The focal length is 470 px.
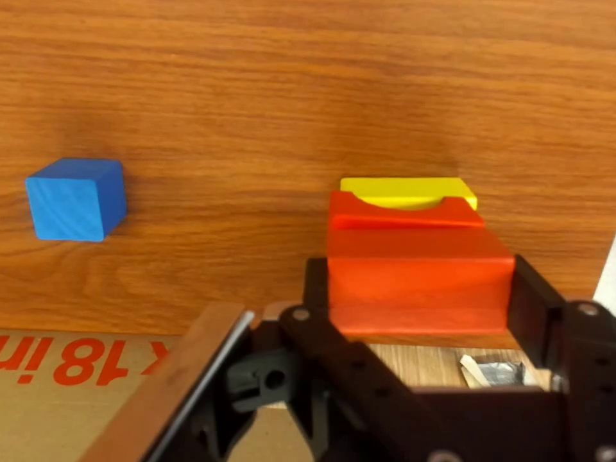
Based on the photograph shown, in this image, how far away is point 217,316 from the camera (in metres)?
0.123

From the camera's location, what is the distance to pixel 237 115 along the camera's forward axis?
22.4 cm

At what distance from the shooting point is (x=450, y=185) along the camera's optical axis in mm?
223

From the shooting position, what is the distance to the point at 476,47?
20.8cm

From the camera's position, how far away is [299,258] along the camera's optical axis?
0.840 ft

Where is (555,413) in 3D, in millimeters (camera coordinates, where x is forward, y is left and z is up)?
(88, -48, -35)

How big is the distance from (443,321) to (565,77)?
137 mm

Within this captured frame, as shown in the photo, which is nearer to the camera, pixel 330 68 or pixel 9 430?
pixel 330 68

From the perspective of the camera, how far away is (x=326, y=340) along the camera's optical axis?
4.30 inches

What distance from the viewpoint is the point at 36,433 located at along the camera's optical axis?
0.254 metres

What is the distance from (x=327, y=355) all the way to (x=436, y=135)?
15.5 cm

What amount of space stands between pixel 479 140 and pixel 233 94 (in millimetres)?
119

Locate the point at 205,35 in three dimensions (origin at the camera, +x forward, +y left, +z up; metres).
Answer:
(0.209, 0.045, 0.085)

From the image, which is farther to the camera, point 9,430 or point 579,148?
point 9,430

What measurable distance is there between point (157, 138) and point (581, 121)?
0.205m

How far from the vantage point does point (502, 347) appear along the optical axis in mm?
291

